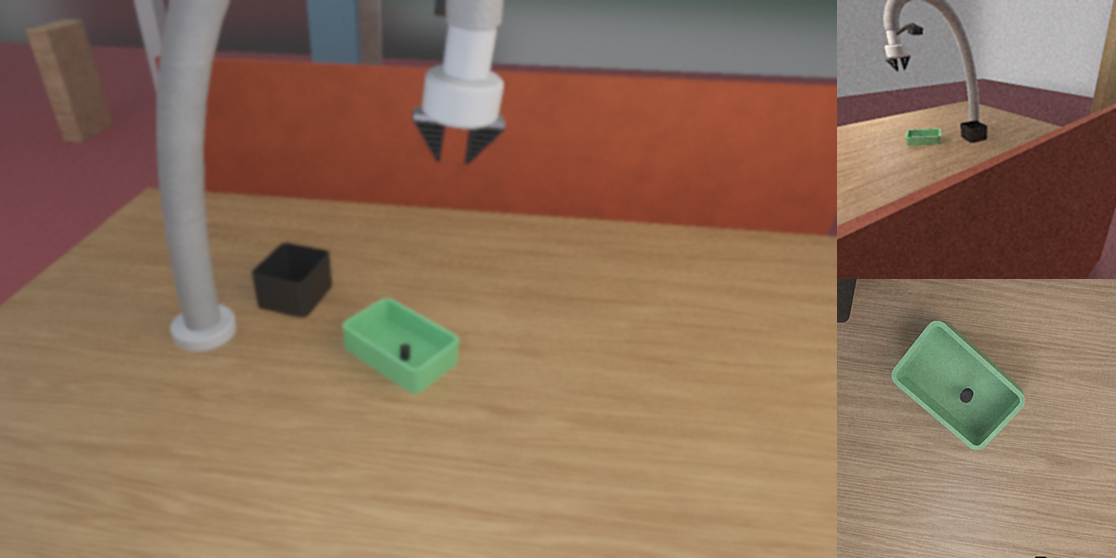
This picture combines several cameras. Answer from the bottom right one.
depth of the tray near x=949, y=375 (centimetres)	43
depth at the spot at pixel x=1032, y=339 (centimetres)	41
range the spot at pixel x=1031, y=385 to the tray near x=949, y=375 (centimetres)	11
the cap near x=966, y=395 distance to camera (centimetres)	42
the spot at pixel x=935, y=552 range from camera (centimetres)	51
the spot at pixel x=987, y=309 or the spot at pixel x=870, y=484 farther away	spot at pixel x=870, y=484
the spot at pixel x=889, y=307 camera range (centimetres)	42
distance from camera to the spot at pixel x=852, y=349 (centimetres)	44
